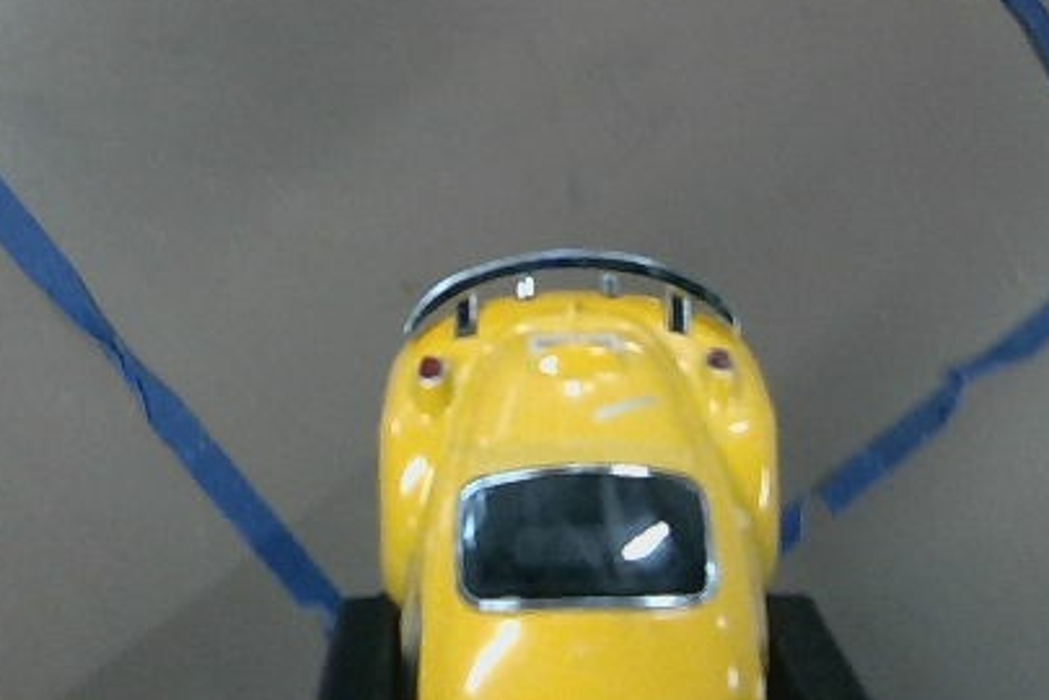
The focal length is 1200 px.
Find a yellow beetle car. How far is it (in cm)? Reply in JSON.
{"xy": [578, 478], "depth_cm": 13.2}
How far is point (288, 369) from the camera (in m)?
0.300
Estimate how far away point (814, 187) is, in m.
0.312
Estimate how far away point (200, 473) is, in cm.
29.9
